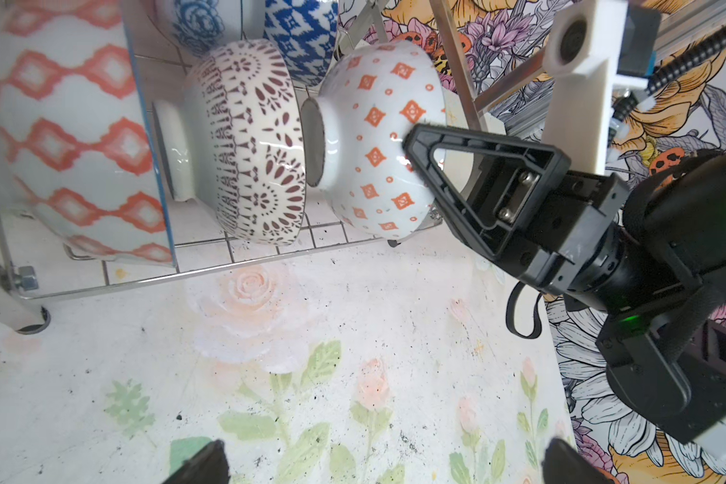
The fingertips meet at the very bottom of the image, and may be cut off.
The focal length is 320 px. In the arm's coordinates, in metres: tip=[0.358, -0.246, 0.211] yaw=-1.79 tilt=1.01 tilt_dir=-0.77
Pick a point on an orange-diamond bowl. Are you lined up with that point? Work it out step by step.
Orange-diamond bowl: at (376, 149)
Spot straight below the gripper: (211, 426)
Gap right in the image ~ 0.019 m
Gap up in the image ~ 0.133 m
Image right, in the arm's axes = (cos(yaw), sin(yaw)) = (cos(-1.79), sin(-1.79)) = (-0.217, -0.976)
Image up, in the arm's axes = (-sin(yaw), cos(yaw)) = (0.976, -0.217)
Move = gap right * image right + gap up * image up = 0.019 * (-0.217, -0.976) + 0.133 * (0.976, -0.217) = (0.126, -0.047) m
New position = tip + move = (0.358, -0.246) + (0.126, -0.047) = (0.484, -0.293) m
Distance to move = sqrt(0.126**2 + (-0.047)**2) = 0.134 m
Lined up (within 0.02 m)? 0.134 >= 0.02, so no
